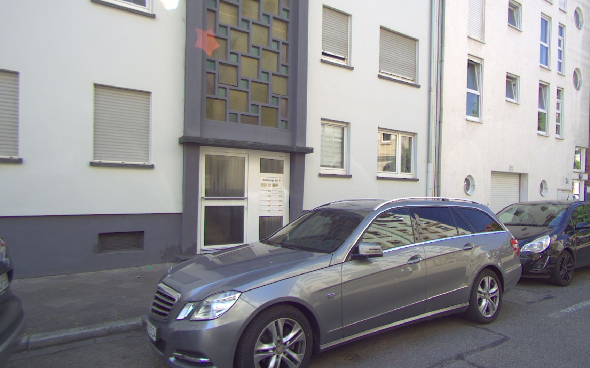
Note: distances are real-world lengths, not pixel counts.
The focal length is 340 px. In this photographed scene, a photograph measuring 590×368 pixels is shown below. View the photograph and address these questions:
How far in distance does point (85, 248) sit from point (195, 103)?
3.31 m

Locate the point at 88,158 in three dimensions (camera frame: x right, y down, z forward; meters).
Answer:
(-3.68, -0.43, 6.16)

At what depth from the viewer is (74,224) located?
602cm

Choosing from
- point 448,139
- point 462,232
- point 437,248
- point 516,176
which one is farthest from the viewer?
point 516,176

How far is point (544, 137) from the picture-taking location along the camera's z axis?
15.1m

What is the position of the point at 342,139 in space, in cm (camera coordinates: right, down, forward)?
(130, -116, 938)

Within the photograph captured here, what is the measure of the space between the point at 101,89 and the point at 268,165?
4220mm

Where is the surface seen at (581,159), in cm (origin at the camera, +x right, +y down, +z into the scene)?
(1659, -137, 1979)

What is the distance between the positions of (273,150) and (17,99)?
4736 mm

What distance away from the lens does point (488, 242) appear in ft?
14.2

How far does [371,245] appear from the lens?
13.8 feet

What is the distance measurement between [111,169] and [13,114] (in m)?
1.63

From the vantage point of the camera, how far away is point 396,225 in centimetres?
390

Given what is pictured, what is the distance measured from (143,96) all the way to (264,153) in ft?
9.02

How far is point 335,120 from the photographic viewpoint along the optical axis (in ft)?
30.0

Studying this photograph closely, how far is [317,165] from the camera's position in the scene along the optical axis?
8923 millimetres

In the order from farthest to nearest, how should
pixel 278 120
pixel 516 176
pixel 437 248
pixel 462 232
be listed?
pixel 516 176 → pixel 278 120 → pixel 462 232 → pixel 437 248

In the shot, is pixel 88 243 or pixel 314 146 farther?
pixel 314 146

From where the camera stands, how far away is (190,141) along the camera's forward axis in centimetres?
682

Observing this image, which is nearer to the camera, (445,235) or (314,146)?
(445,235)

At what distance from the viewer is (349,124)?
9314 millimetres

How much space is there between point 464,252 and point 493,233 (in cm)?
82
